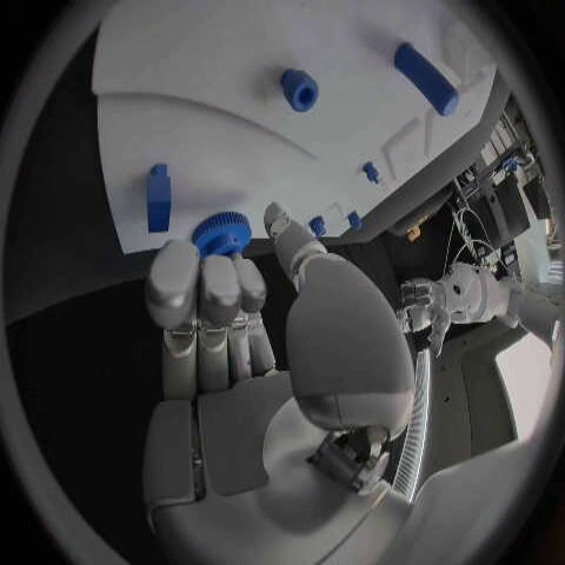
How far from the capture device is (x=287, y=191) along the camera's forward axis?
0.470 feet

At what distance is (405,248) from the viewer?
207.4 centimetres

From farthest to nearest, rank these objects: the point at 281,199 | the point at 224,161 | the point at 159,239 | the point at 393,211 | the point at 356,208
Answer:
1. the point at 393,211
2. the point at 356,208
3. the point at 281,199
4. the point at 159,239
5. the point at 224,161

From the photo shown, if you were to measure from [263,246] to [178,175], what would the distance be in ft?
0.56

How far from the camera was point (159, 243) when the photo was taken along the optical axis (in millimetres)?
119

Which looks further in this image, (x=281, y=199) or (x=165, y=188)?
(x=281, y=199)

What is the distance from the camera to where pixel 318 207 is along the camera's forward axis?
0.641 ft

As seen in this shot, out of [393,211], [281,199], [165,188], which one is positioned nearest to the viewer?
[165,188]

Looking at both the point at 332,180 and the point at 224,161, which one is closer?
the point at 224,161

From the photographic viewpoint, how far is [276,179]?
0.12m

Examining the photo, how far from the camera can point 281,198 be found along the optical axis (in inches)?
5.89

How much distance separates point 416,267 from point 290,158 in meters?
2.88

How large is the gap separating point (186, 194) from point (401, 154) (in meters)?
0.23

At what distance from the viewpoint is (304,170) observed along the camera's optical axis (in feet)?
0.41

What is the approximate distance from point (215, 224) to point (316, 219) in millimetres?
142

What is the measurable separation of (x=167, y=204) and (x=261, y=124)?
0.188ft

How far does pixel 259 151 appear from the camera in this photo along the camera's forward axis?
0.09m

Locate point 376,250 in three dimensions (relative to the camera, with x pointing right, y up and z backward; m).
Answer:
(1.370, 0.356, -1.964)

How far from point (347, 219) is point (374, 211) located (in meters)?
0.11

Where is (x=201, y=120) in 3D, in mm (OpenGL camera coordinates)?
(-39, 67, -61)

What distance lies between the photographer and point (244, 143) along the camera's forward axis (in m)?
0.08

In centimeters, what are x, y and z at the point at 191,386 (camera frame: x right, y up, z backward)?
(-4.9, -4.7, -7.5)

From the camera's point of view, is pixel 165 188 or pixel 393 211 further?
pixel 393 211
